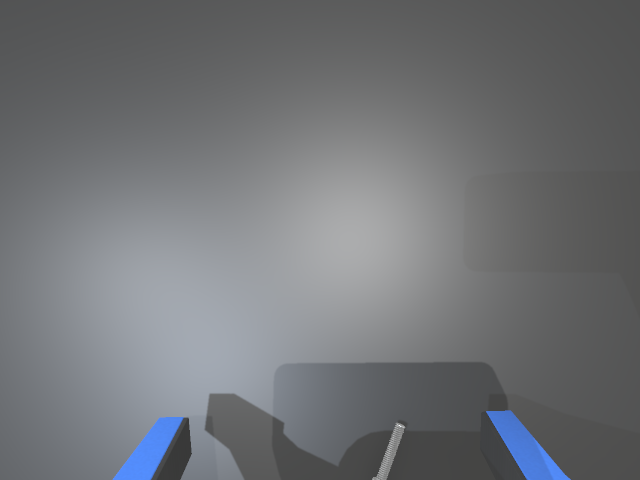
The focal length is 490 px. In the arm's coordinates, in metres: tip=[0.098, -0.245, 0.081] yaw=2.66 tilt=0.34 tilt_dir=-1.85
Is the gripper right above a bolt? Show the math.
Bolt: at (390, 452)
Spot straight below the gripper: (338, 419)
Gap right in the picture ≈ 0.016 m
Gap up in the picture ≈ -0.009 m
Picture right, in the arm's axes = (cos(yaw), sin(yaw)) = (cos(2.66), sin(2.66)) = (-0.886, 0.463)
Picture up, in the arm's axes = (-sin(yaw), cos(yaw)) = (-0.463, -0.886)
Move = gap right × picture right + gap up × picture up = 0.016 × (-0.886, 0.463) + (-0.009) × (-0.463, -0.886) = (-0.010, 0.015) m
Target = tip + move = (0.098, -0.245) + (-0.010, 0.015) = (0.088, -0.230) m
Length of the move = √((-0.010)² + 0.015²) = 0.018 m
Lined up (within 0.02 m)? 0.018 < 0.02, so yes
